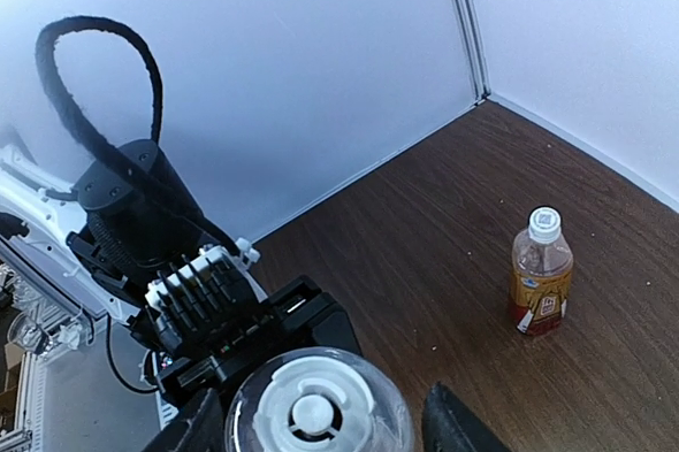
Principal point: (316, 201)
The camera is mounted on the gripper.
Relative to the camera, where is the bottle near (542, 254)? Axes are x right, y down, z forward; units are mm.

213, 50, 324

